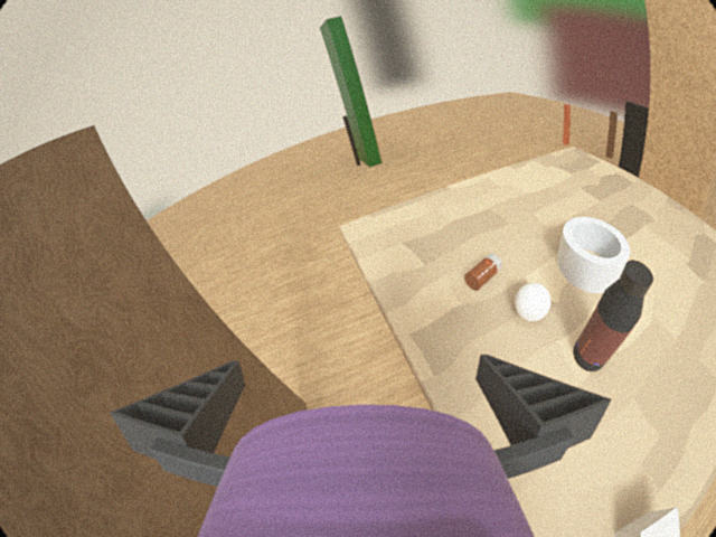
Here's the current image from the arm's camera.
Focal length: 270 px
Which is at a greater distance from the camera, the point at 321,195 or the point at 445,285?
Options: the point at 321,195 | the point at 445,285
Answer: the point at 321,195
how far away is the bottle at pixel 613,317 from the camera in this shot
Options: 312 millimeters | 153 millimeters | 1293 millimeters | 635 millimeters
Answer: 153 millimeters
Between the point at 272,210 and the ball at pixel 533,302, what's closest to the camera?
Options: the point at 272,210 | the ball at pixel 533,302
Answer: the ball at pixel 533,302
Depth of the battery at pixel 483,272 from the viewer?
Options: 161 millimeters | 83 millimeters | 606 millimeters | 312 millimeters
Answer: 312 millimeters
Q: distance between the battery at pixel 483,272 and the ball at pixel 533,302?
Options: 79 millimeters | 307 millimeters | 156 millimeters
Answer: 79 millimeters
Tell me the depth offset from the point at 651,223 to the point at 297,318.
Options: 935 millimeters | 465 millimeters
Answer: 935 millimeters
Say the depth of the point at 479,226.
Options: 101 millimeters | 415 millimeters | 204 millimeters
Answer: 415 millimeters
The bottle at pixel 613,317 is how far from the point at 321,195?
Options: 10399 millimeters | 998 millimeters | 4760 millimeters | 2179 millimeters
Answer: 2179 millimeters
